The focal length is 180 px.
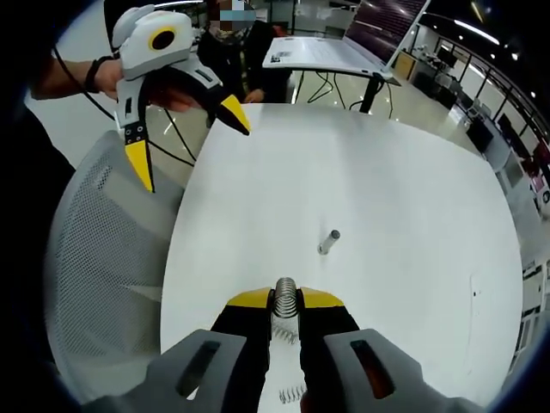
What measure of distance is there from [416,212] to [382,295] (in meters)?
0.170

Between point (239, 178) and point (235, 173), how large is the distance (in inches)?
0.56

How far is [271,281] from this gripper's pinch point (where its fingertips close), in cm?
9.8

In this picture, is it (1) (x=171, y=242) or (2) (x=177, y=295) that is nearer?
(2) (x=177, y=295)

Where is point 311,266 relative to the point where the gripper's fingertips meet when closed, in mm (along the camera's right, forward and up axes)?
(35, 102, -11)

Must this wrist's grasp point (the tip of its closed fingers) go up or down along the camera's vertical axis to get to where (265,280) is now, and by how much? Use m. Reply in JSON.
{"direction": "down", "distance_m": 0.027}

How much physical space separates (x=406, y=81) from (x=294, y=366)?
525.4 cm

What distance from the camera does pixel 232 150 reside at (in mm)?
322

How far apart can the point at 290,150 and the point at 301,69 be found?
0.542 feet

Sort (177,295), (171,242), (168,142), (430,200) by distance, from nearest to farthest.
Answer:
1. (177,295)
2. (171,242)
3. (430,200)
4. (168,142)

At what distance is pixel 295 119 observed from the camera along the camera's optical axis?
1.226 feet

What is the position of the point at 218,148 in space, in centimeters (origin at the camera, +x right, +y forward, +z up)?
(-12.3, 32.5, 12.1)

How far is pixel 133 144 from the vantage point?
9.0 cm

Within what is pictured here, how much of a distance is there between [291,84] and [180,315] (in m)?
1.105

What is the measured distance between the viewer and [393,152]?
33.9 cm

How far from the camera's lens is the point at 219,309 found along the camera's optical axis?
0.197 metres

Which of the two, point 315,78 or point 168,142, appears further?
point 315,78

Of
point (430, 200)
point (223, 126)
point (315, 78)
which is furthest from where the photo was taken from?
point (315, 78)

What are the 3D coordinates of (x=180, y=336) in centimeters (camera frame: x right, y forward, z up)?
(-13.7, 17.3, -17.1)

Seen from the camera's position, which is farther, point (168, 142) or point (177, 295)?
point (168, 142)

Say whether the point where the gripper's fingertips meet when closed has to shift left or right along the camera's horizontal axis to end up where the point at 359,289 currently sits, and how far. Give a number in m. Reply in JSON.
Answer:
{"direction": "right", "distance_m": 0.100}

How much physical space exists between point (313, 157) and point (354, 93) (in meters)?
2.342

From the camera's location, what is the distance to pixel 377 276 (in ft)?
0.721

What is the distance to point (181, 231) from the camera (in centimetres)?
24.5

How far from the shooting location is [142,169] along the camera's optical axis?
9.7cm

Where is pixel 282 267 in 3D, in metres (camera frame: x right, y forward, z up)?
(0.001, 0.227, -0.073)

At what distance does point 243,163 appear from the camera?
1.004 ft
